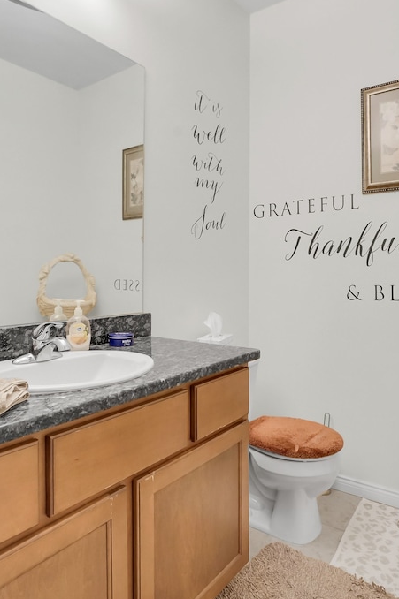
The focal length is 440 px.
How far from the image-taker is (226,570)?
5.29 feet

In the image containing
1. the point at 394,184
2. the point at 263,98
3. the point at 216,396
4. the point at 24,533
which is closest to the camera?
the point at 24,533

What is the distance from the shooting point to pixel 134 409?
1.17 metres

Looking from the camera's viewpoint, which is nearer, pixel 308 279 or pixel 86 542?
pixel 86 542

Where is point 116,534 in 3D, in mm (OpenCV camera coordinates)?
(-203, 571, 1162)

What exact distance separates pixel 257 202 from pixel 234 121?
50 centimetres

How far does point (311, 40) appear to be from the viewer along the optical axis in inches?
93.2

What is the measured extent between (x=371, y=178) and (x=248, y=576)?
1863 millimetres

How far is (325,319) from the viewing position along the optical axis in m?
2.46

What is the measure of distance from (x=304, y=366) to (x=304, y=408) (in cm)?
24

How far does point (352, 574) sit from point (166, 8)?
2552mm

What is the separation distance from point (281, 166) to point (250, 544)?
1915 mm

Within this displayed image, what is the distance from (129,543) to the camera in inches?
47.6

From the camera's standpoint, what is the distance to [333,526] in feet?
7.10

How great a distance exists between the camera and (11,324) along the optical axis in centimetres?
148

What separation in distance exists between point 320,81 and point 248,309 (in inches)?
54.3

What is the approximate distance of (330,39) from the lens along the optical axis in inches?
90.8

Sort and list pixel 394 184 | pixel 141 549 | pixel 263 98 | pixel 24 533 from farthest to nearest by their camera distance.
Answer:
1. pixel 263 98
2. pixel 394 184
3. pixel 141 549
4. pixel 24 533

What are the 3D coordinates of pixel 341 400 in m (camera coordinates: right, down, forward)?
(0.77, 0.54, 2.44)

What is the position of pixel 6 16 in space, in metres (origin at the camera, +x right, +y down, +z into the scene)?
(-0.63, -0.92, 1.37)

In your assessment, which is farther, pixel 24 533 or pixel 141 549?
pixel 141 549

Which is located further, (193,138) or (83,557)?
(193,138)

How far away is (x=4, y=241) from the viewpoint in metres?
1.43
